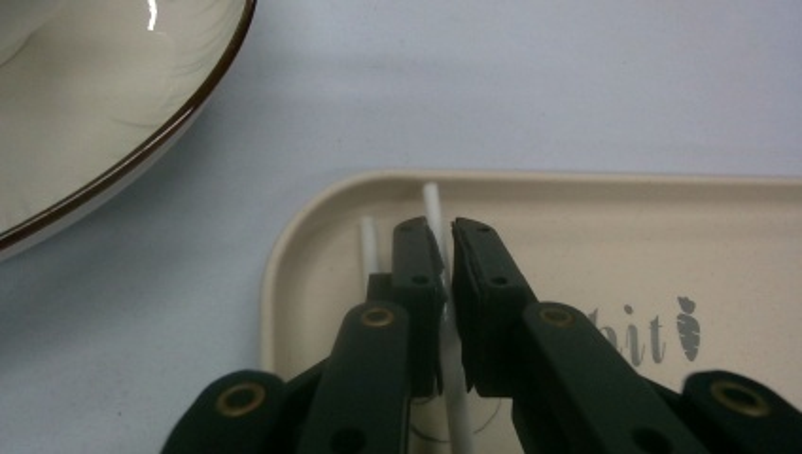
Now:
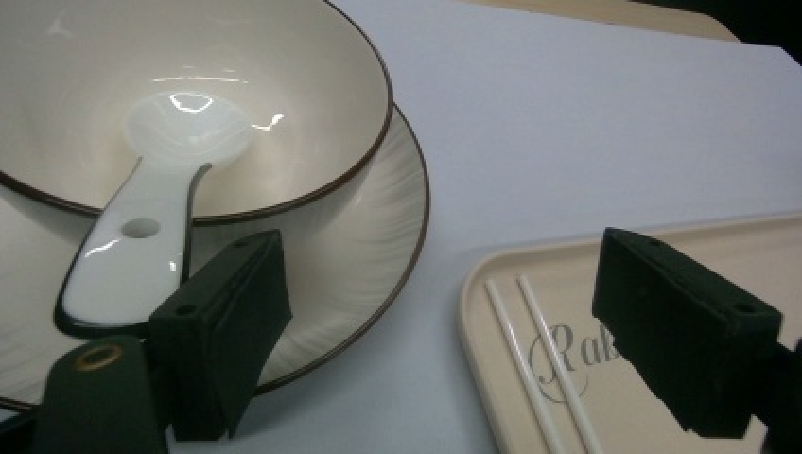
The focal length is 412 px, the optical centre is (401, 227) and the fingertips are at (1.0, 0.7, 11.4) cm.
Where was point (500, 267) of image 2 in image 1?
[391, 201]
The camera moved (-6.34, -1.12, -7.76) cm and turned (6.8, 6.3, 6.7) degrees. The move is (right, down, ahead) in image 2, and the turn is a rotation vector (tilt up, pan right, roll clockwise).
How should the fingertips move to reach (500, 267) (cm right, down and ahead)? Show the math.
Match in image 1: (391, 201)
Lens distortion: small
Corrected for the turn = (391, 201) rotated by (-6.8, -6.3, -6.7) degrees = (345, 254)
Disparity in x = 345 - 500 = -155 px
Pixels from centre = 345 - 401 = -56 px
Depth = (focal length × move right - pixels from centre × move ahead) / disparity = (412 × (-6.34) - (-56) × (-7.76)) / (-155) = (-2612.08 - 434.56) / (-155) = -3046.64 / (-155) = 19.7 cm
Right of the camera = (x - centre x) × depth / focal length = (500 - 401) × 19.7 / 412 = 4.7 cm
Down from the camera = (y - centre y) × depth / focal length = (267 - 227) × 19.7 / 412 = 1.9 cm
Offset = (right, down, depth) - fingertips = (4.7, 1.9, 19.7) - (1.0, 0.7, 11.4) = (3.7, 1.2, 8.3) cm
Between the fingers? no
